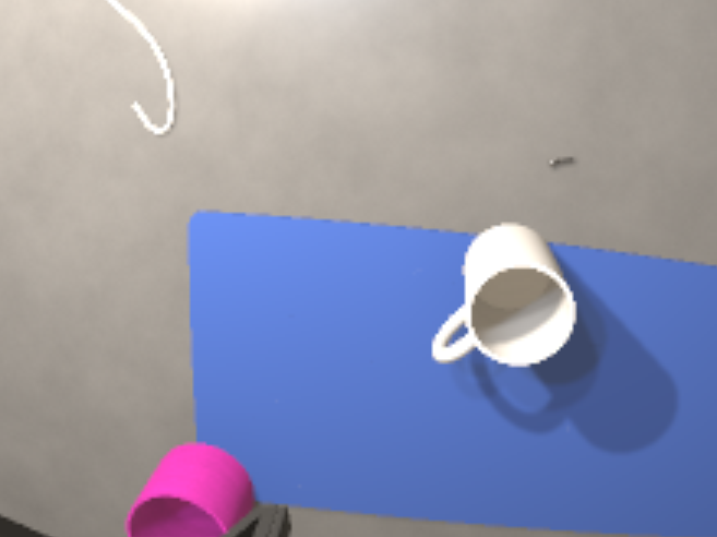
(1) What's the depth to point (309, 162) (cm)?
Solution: around 51.7 centimeters
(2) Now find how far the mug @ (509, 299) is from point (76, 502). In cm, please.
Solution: around 44.5 centimeters
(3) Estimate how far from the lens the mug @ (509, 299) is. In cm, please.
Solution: around 52.1 centimeters
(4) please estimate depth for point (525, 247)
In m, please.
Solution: around 0.449 meters
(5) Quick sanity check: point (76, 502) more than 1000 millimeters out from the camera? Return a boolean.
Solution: false
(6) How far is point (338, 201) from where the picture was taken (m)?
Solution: around 0.523 meters
